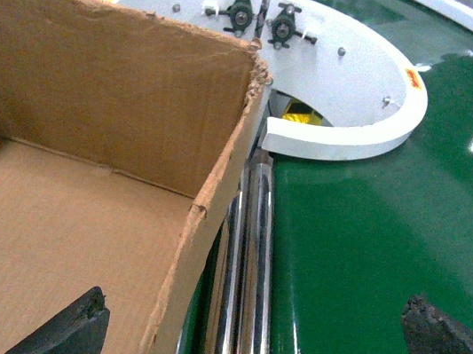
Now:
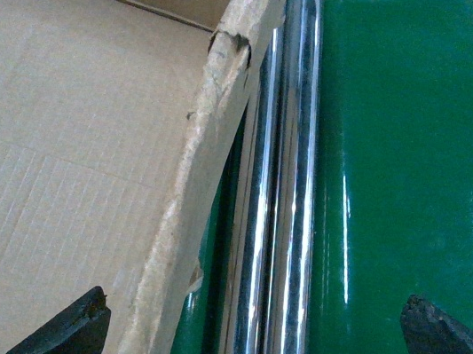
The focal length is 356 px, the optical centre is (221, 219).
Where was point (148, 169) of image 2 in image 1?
[141, 292]
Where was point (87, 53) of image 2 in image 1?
[105, 209]
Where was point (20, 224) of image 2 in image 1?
hidden
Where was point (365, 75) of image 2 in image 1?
[305, 232]
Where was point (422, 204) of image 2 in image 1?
[355, 327]
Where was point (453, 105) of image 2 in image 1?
[370, 254]
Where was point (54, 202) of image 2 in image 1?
hidden
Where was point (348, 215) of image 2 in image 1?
[296, 334]
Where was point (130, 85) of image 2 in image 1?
[133, 232]
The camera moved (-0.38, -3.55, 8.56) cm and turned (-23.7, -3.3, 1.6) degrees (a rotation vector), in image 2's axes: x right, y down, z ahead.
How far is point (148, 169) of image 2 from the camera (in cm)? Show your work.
Match in image 1: (141, 292)
Lens distortion: small
Without the rotation = (141, 292) rotated by (23.7, 3.3, -1.6) degrees = (162, 145)
Parallax in y = 145 - 169 = -24 px
Pixels from centre = 145 - 219 = -74 px
Depth = (focal length * move down - pixels from centre * move ahead) / parallax = (356 * (-3.55) - (-74) * 8.56) / (-24) = (-1263.8 - (-633.44)) / (-24) = -630.36 / (-24) = 26.3 cm
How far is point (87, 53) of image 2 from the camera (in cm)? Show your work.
Match in image 1: (105, 209)
Lens distortion: small
Without the rotation = (105, 209) rotated by (23.7, 3.3, -1.6) degrees = (115, 56)
Parallax in x = 115 - 87 = 28 px
Pixels from centre = 115 - 221 = -106 px
Depth = (focal length * move right - pixels from centre * move ahead) / parallax = (356 * (-0.38) - (-106) * 8.56) / 28 = (-135.28 - (-907.36)) / 28 = 772.08 / 28 = 27.6 cm
